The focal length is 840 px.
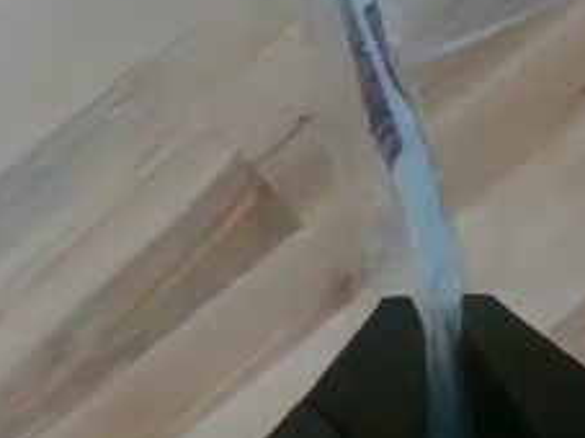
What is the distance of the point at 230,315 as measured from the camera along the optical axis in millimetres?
324

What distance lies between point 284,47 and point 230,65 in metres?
0.019

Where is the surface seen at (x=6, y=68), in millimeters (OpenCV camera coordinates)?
(-85, -45, 256)

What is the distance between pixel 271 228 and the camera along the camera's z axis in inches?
12.25

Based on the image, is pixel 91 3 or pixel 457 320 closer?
pixel 457 320

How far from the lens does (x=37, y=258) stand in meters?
0.289

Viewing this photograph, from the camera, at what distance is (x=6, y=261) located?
286mm

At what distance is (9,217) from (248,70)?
91 mm

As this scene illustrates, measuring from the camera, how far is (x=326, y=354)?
34.8cm

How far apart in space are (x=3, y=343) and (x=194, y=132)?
0.100 meters

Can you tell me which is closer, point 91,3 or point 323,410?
point 323,410

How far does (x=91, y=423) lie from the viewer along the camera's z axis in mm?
329

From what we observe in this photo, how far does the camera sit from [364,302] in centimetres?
34.2

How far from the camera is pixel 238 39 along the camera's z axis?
273 millimetres

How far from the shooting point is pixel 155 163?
286 mm

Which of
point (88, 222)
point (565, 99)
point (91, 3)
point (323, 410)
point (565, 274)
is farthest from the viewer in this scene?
point (565, 274)

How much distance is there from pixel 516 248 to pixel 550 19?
10.1 cm

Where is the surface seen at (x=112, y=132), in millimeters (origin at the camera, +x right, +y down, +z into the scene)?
(-58, -28, 275)

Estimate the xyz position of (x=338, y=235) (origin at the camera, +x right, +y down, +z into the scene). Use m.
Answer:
(0.018, 0.006, 0.322)

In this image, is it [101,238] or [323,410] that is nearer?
[323,410]

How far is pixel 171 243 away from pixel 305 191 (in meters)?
0.051

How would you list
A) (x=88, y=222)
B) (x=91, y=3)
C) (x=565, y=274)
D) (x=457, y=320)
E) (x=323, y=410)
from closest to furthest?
(x=323, y=410), (x=457, y=320), (x=91, y=3), (x=88, y=222), (x=565, y=274)
